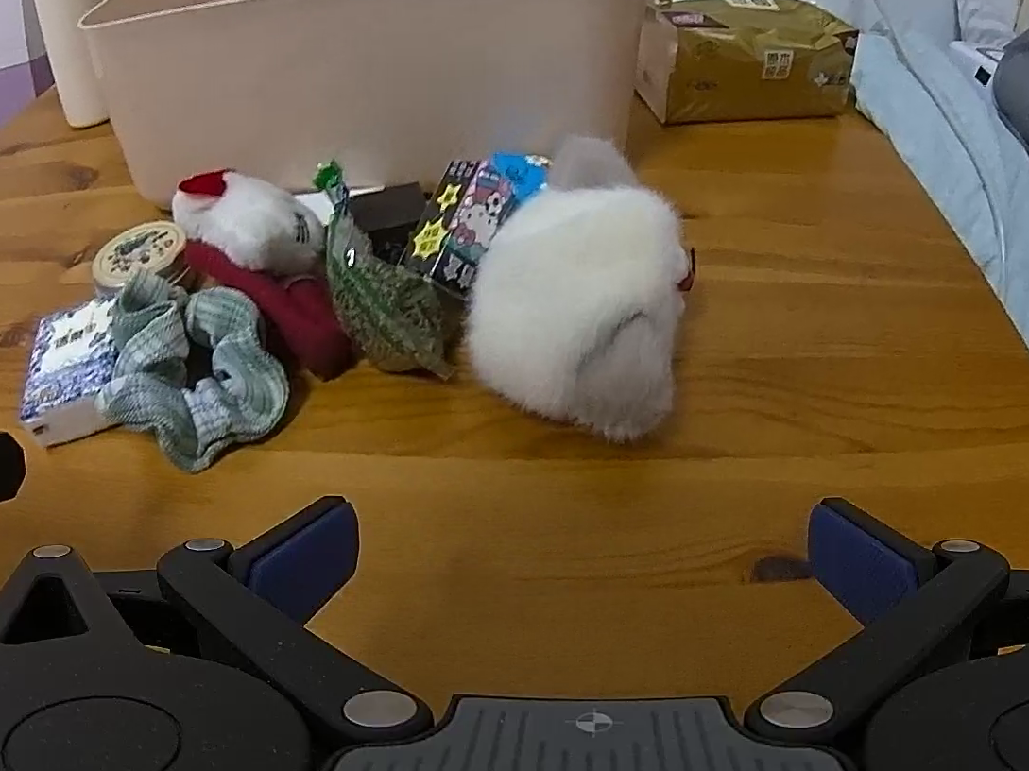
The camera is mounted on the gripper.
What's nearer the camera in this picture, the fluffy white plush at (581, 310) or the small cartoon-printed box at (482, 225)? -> The fluffy white plush
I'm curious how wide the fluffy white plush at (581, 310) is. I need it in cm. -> Roughly 7.4 cm
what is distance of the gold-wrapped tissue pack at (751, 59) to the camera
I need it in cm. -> Roughly 39.6 cm
